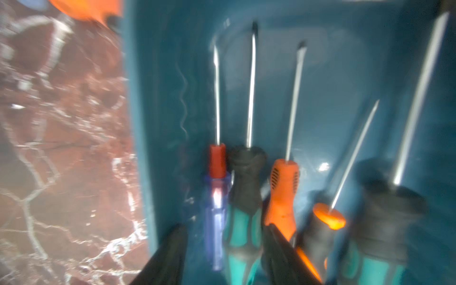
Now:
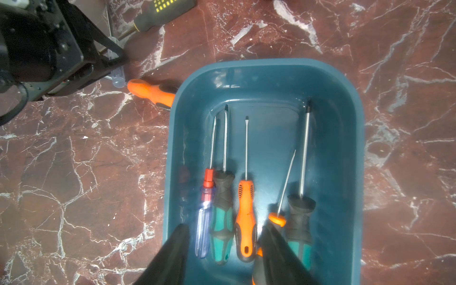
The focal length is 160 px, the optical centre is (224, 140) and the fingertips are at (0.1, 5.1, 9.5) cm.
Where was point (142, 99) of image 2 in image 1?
[86, 26]
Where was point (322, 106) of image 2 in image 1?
out of view
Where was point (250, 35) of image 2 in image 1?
out of view
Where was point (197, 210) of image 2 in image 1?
[204, 209]
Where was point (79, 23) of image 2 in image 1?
out of view
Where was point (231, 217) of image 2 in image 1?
[259, 225]
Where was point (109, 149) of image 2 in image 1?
[58, 123]
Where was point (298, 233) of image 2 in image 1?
[386, 248]
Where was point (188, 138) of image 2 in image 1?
[187, 90]
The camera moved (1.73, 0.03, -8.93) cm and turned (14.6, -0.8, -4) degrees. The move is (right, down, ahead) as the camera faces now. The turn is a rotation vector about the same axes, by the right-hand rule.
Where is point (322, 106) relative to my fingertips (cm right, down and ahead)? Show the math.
Match in image 1: out of view, so can't triangulate
Depth ≈ 17.1 cm
Right of the camera ≈ 10.5 cm
Down from the camera ≈ -3.4 cm
Offset = (right, down, depth) - fingertips = (10.5, -3.4, 17.1) - (0.1, 5.1, 9.5) = (10.4, -8.5, 7.6) cm
Is that point where the fingertips would close? no
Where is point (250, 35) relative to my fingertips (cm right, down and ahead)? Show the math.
Match in image 1: out of view, so can't triangulate
Depth ≈ 20.9 cm
Right of the camera ≈ 3.5 cm
Down from the camera ≈ -12.8 cm
Offset = (right, down, depth) - fingertips = (3.5, -12.8, 20.9) - (0.1, 5.1, 9.5) = (3.4, -17.9, 11.4) cm
Is that point where the fingertips would close? no
